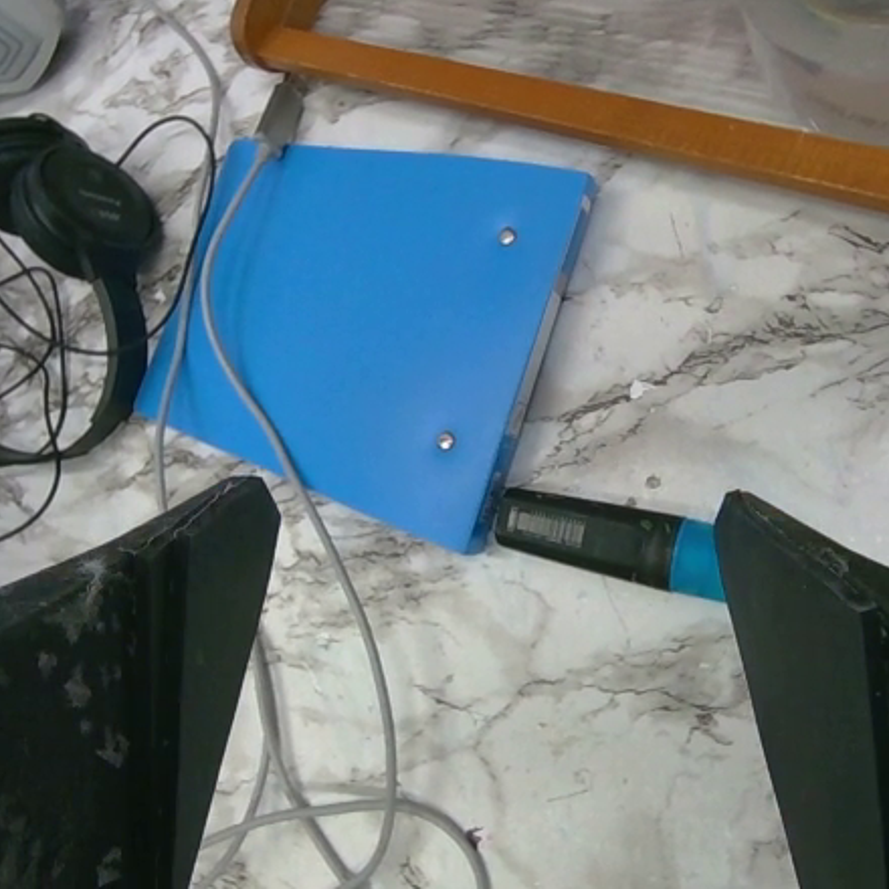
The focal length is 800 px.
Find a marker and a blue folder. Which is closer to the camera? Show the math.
Marker: at (627, 544), depth ~ 29.0 cm
Blue folder: at (384, 324), depth ~ 35.0 cm
Compare the depths: 29.0 < 35.0
Closer to the camera: marker
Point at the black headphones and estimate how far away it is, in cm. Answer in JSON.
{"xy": [27, 176], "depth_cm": 39.7}
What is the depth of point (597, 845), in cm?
29.0
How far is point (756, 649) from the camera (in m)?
0.12
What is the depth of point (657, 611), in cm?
29.6
